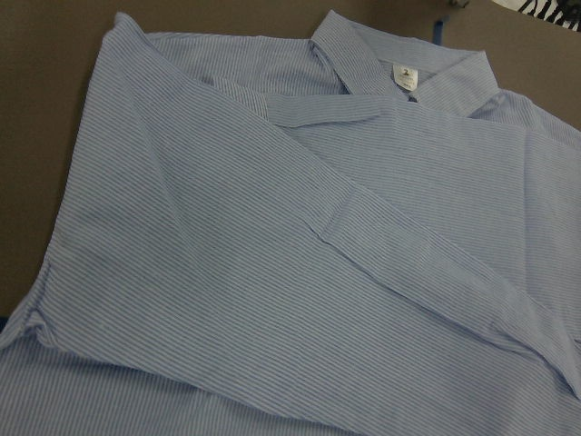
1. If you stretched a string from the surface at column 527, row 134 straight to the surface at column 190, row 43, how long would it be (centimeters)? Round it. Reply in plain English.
Between the surface at column 527, row 134 and the surface at column 190, row 43, the distance is 32 centimeters.
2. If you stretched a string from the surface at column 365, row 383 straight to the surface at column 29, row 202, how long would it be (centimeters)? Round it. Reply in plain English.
Between the surface at column 365, row 383 and the surface at column 29, row 202, the distance is 26 centimeters.
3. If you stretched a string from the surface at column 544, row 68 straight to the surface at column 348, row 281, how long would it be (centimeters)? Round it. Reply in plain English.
Between the surface at column 544, row 68 and the surface at column 348, row 281, the distance is 35 centimeters.
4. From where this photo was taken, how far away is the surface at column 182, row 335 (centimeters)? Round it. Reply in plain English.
The range from the camera to the surface at column 182, row 335 is 28 centimeters.
